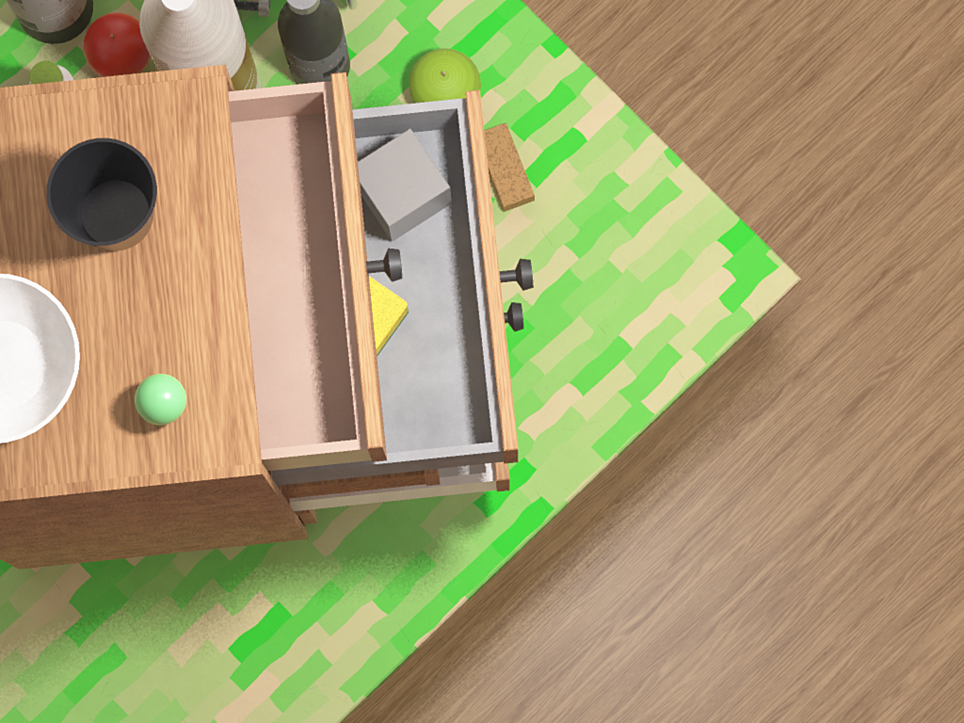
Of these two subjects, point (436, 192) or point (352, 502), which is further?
point (352, 502)

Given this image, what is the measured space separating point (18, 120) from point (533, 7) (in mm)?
1364

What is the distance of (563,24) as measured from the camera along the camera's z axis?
3.450m

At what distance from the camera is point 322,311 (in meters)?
2.250

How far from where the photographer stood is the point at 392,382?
2335 mm

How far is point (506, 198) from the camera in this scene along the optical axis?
263.7cm

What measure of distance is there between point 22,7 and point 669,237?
0.654 metres

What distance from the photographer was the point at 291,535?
2561mm

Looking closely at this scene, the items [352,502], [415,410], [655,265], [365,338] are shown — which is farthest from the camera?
[655,265]

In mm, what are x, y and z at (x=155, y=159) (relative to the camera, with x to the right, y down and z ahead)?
(-259, -161, 2180)

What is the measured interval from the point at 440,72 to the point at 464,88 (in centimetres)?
2.8

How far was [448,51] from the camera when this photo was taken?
2.632 metres

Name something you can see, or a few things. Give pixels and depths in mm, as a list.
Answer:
- bolt (254, 6): 2683 mm
- block (402, 184): 2301 mm

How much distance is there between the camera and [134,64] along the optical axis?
264.1 cm

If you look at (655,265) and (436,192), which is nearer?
(436,192)

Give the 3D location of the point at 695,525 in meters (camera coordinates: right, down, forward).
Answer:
(0.260, 0.200, 3.341)

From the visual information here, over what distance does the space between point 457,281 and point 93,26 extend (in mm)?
525

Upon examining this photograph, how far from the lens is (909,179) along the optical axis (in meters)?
3.412
